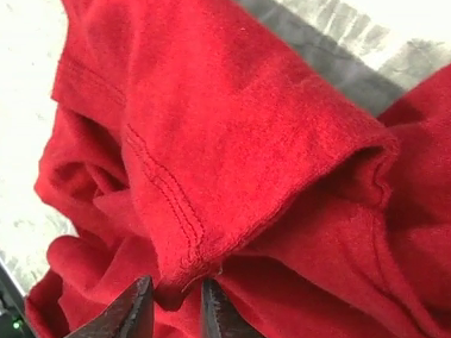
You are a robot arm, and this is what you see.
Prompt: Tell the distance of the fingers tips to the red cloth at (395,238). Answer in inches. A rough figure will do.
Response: Estimated at 3 in.

